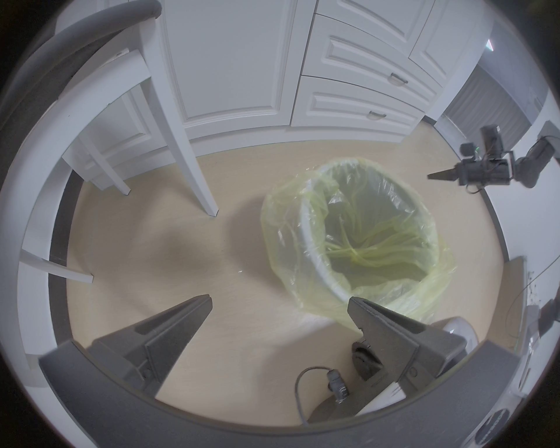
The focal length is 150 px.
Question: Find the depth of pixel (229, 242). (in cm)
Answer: Depth: 38.1 centimeters.

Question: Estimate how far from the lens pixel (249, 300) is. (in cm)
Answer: I'd say 33.1 centimeters.

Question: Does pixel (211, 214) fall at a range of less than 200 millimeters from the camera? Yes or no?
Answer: No.

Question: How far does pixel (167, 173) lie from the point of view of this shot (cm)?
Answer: Around 44.4 centimeters.

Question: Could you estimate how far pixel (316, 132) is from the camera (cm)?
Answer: The depth is 55.1 centimeters.

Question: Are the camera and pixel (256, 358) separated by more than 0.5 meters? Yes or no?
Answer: No.

